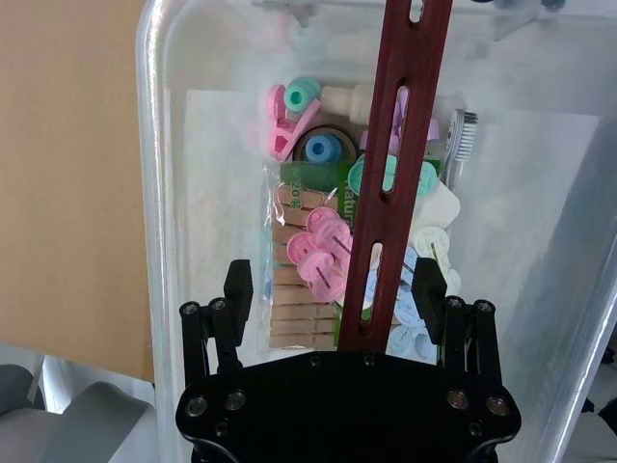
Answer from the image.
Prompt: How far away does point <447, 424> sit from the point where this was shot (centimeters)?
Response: It's about 10.5 centimeters away.

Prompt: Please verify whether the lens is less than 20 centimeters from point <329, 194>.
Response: No.

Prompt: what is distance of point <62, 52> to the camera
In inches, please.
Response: Point <62, 52> sits about 12.9 inches away.

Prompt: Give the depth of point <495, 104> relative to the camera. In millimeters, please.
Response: Maybe 266 millimeters.

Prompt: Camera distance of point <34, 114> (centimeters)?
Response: 35.1 centimeters or so.

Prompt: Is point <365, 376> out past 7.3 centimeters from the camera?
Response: Yes.

